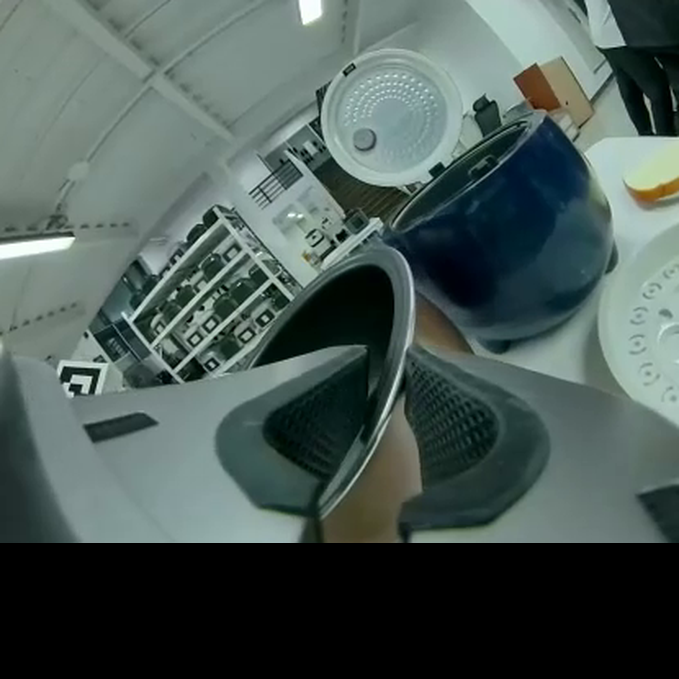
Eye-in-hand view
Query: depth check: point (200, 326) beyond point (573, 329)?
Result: Yes
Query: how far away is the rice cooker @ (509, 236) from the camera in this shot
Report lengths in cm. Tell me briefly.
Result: Somewhere near 17.8 cm.
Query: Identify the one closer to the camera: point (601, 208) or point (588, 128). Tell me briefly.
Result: Going with point (601, 208).
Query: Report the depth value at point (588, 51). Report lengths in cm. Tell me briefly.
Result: Estimated at 147.8 cm.
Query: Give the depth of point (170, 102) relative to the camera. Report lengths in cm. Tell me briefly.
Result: Estimated at 179.2 cm.
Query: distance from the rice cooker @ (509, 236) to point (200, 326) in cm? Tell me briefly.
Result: The distance is about 342.7 cm.
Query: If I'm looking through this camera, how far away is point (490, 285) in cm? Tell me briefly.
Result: Close to 20.6 cm.
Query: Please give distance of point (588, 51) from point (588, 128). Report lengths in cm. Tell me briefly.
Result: Close to 166.8 cm.
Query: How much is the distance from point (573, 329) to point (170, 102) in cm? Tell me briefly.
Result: They're about 290.8 cm apart.
